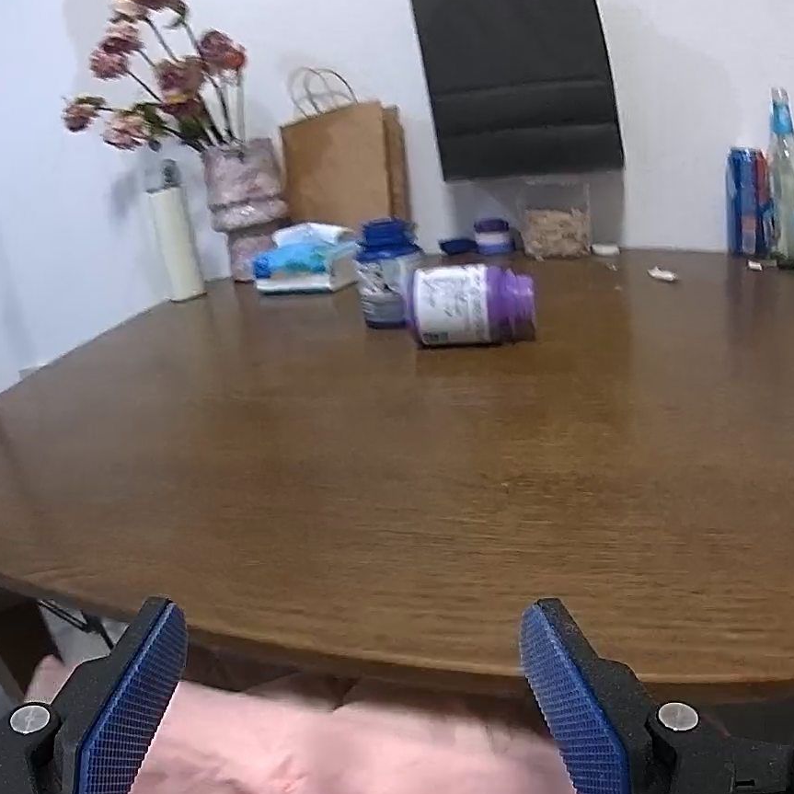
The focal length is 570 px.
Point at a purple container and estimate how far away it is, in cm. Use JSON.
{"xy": [456, 303], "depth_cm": 41.4}
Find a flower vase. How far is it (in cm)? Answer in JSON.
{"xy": [242, 174], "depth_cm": 80.9}
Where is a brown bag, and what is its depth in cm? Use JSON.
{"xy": [344, 145], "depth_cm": 77.5}
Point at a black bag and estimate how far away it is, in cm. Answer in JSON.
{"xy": [512, 45], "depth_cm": 57.5}
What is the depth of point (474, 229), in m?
0.816
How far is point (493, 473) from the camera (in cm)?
27.8
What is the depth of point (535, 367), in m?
0.390
